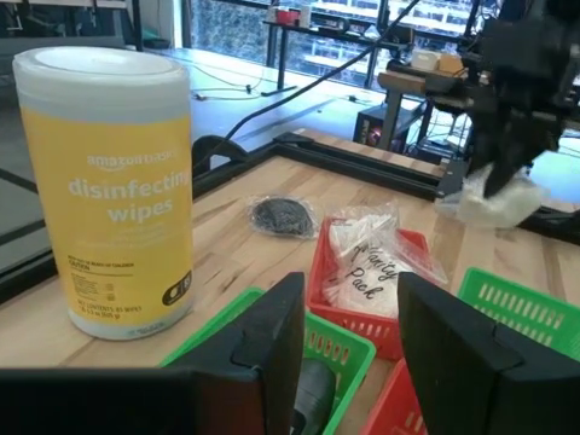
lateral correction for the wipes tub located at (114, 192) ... Left
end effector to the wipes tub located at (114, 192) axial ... 148 mm
